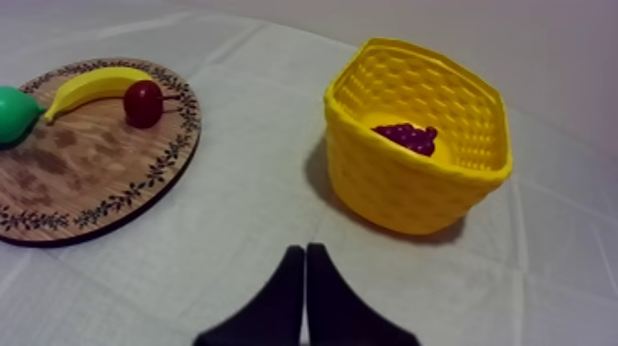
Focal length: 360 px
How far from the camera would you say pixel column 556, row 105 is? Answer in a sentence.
The camera is 58.4 cm from pixel column 556, row 105.
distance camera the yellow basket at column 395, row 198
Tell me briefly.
Roughly 29.5 cm.
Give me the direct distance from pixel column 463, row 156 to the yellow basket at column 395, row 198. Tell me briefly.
Roughly 16.5 cm in a straight line.
